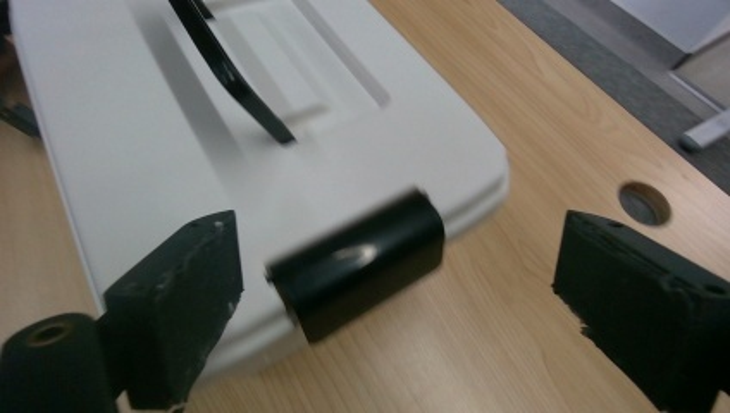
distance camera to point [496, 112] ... 0.379 m
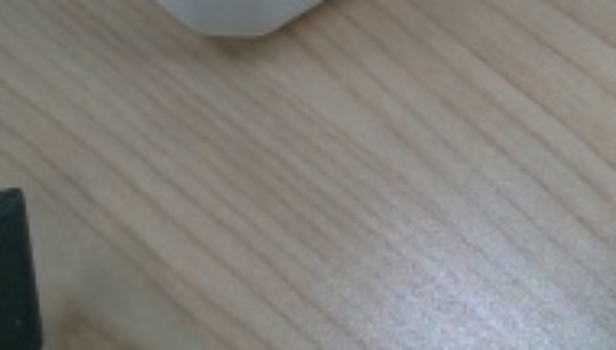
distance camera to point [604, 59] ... 0.117 m
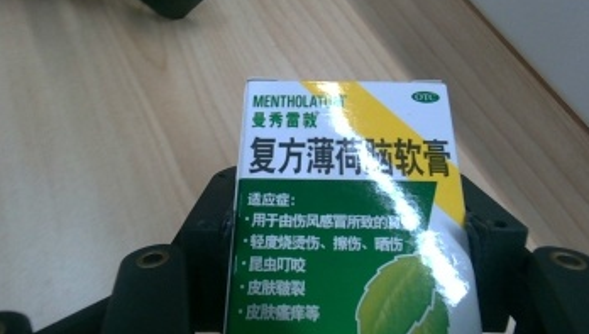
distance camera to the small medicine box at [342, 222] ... 0.068 m
